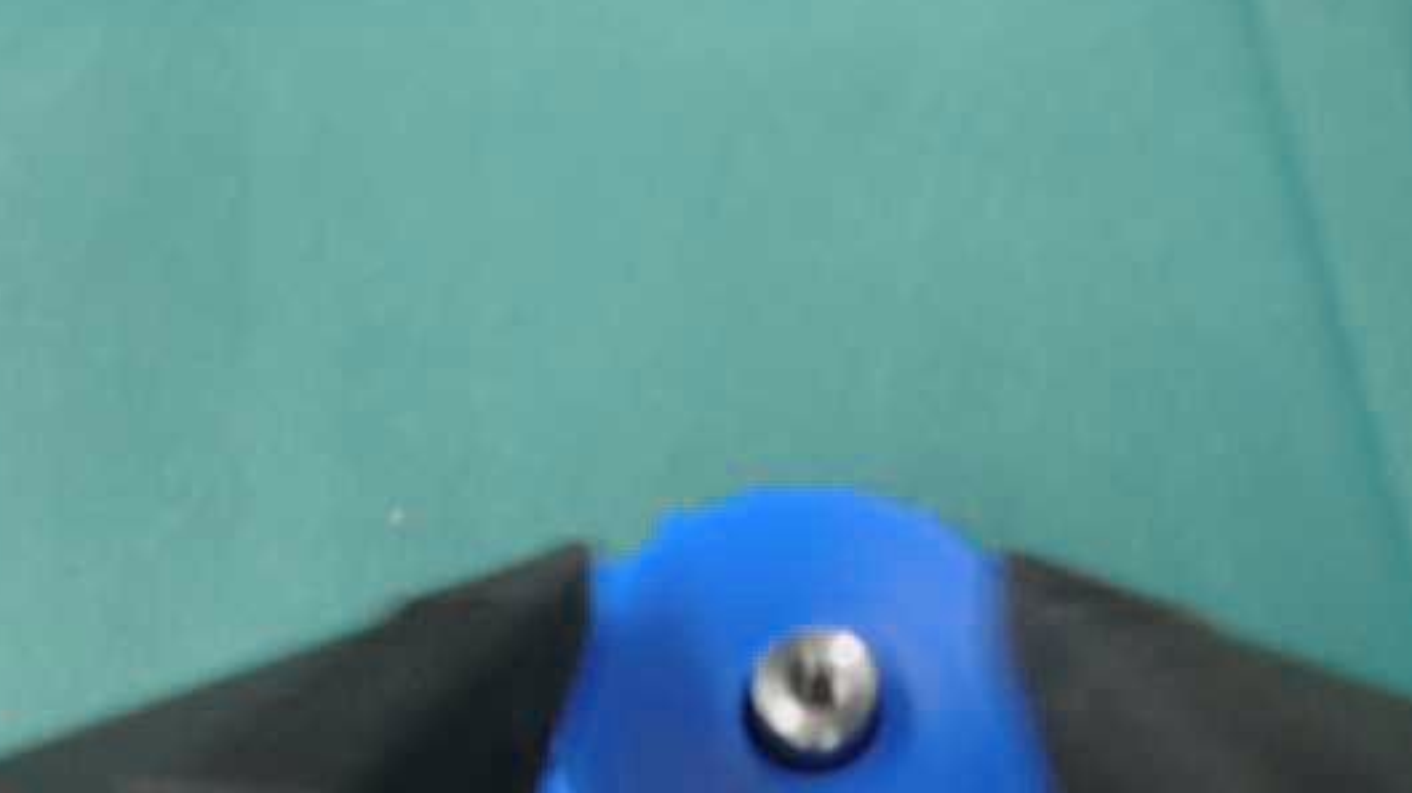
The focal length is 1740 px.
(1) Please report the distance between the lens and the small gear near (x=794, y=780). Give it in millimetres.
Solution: 165
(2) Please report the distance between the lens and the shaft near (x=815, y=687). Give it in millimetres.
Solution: 166
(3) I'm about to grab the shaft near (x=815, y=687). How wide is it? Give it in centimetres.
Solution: 1.3
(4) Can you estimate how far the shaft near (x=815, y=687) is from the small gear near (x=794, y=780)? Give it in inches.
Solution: 0.4
